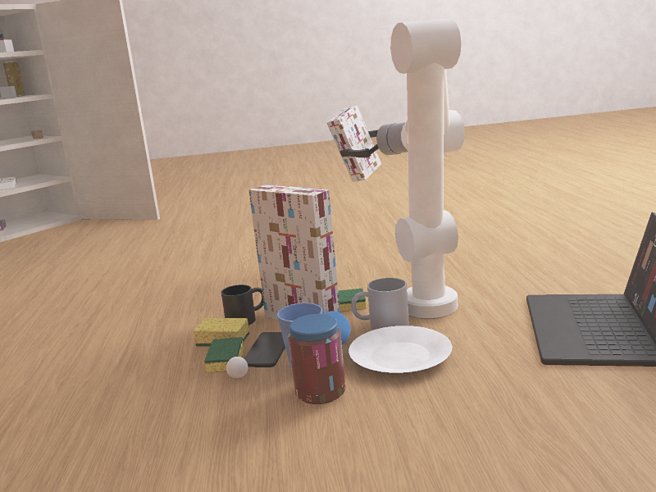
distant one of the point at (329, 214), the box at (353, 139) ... the box at (353, 139)
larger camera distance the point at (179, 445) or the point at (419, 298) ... the point at (419, 298)
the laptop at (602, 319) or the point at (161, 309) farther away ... the point at (161, 309)
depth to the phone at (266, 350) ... 1.26 m
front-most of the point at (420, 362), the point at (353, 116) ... the point at (420, 362)
